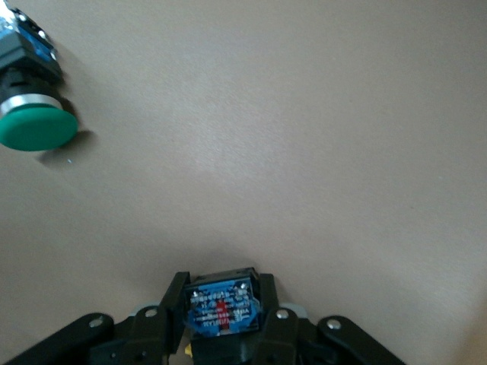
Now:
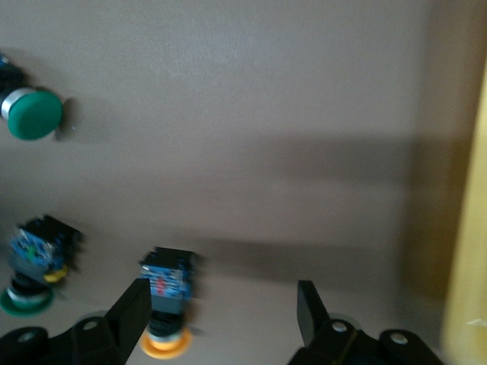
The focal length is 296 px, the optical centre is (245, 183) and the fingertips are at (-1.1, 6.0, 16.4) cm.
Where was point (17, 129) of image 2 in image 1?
[4, 133]
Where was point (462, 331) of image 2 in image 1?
out of view
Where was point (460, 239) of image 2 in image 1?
out of view
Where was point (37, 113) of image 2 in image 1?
[42, 128]
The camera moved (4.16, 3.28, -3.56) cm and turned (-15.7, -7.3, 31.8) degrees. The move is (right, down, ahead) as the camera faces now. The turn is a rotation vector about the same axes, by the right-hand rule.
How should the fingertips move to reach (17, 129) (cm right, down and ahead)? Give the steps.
In image 1: (4, 133)
Lens distortion: small
With the camera's turn undone = (4, 133) rotated by (15.7, 7.3, -31.8) degrees = (44, 178)
Shift in y = 178 - 129 = 49 px
Pixels from centre = 178 - 183 = -5 px
Depth = (focal length * move down - pixels from centre * move ahead) / shift = (296 * 3.28 - (-5) * (-3.56)) / 49 = (970.88 - 17.8) / 49 = 953.08 / 49 = 19.5 cm
Right of the camera: about -15.2 cm
Down from the camera: about -3.6 cm
From the fingertips = (right, down, depth) - fingertips = (-15.2, -3.6, 19.5) - (-1.1, 6.0, 16.4) = (-14.1, -9.6, 3.1) cm
Would closing now pinch that exact spot? no
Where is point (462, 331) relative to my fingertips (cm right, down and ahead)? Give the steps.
In image 1: out of view, so can't triangulate
Depth: about 18.8 cm
Right of the camera: about 14.0 cm
Down from the camera: about 9.6 cm
From the fingertips = (right, down, depth) - fingertips = (14.0, 9.6, 18.8) - (-1.1, 6.0, 16.4) = (15.1, 3.6, 2.4) cm
Would closing now pinch that exact spot? no
